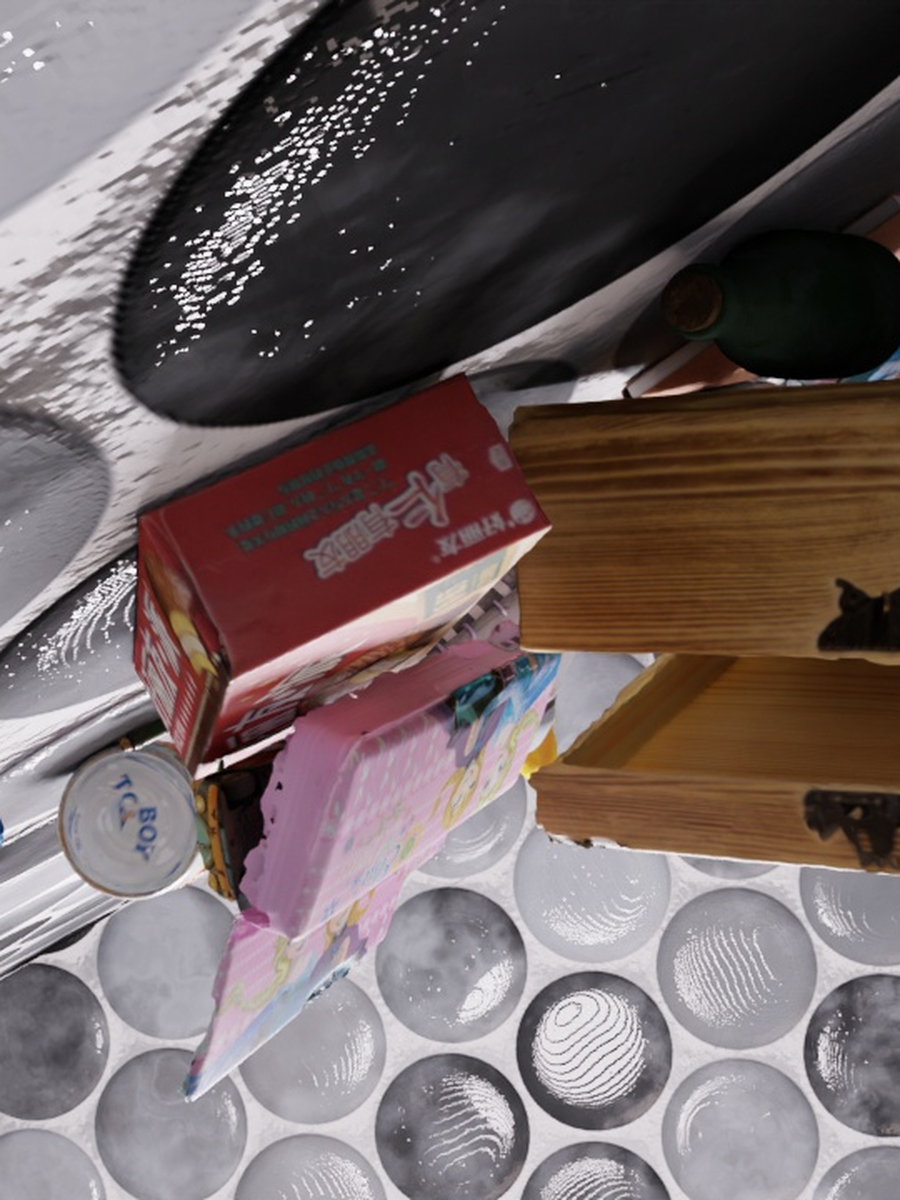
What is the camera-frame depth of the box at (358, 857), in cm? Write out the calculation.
Edges: (559, 654), (185, 1085)
Real span parallel to the image plane ≈ 23.4 cm
Span in the image = √((559 - 185)² + (1085 - 654)²) = 571 px
Focal length ≈ 1530 px
Distance = focal length × real span / span in the image = 1530 × 23.4 / 571 = 62.7 cm
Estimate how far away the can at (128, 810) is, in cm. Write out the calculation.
Edges: (128, 747), (128, 899)
Real span parallel to the image plane ≈ 8.4 cm
Span in the image = 899 - 747 = 152 px
Distance = focal length × real span / span in the image = 1530 × 8.4 / 152 = 84.6 cm
